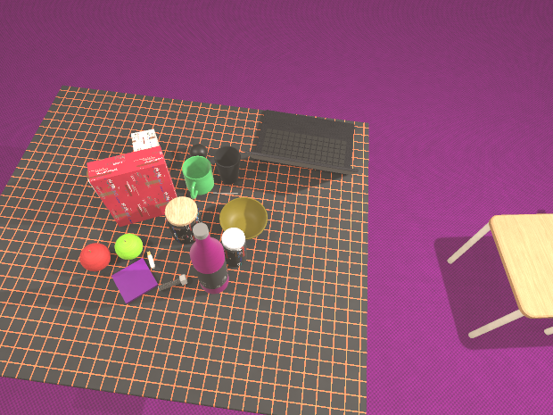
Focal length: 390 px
### how far is it the mug located at (198, 170) to the bowl located at (244, 216)
Around 211mm

### how far is it the jar located at (235, 246) to the bottle located at (209, 261)
Around 117mm

### how far is it the spot at pixel (144, 280) to the spot at pixel (212, 271)
Around 247mm

### how far is it the spot at pixel (292, 291) to the spot at pixel (518, 390)
Around 1421mm

### how far is it the spot at pixel (292, 135) to the spot at pixel (117, 201)
Around 580mm

